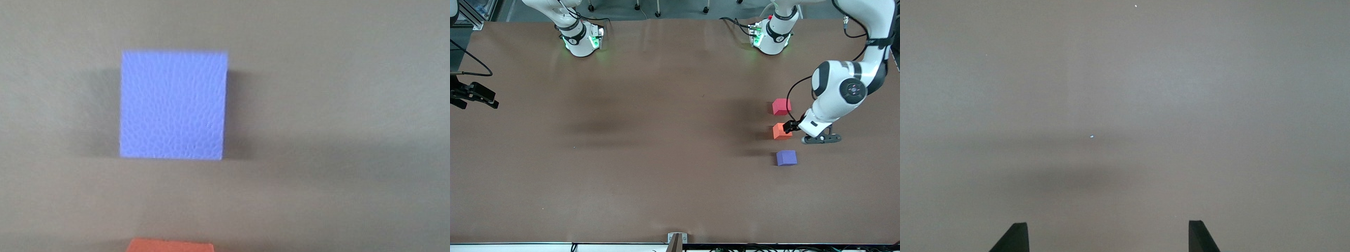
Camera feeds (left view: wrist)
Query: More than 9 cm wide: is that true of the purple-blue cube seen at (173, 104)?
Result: no
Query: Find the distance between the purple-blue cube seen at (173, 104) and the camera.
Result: about 0.232 m
